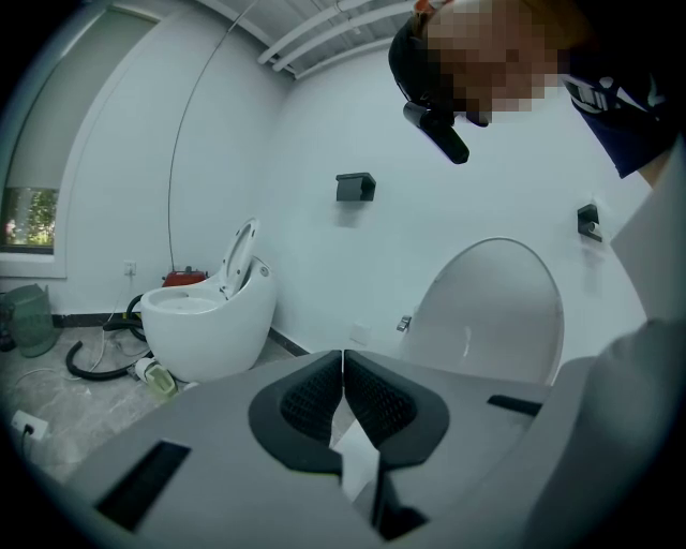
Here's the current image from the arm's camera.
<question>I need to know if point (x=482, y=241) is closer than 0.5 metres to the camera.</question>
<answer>Yep</answer>
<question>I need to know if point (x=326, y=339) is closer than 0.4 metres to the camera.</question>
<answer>Nope</answer>
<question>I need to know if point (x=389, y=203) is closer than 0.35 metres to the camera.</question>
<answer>Nope</answer>
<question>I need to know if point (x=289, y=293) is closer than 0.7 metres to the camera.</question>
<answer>Nope</answer>
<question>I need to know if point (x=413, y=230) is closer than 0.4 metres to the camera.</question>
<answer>Nope</answer>
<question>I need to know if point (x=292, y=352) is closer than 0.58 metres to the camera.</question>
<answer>Nope</answer>
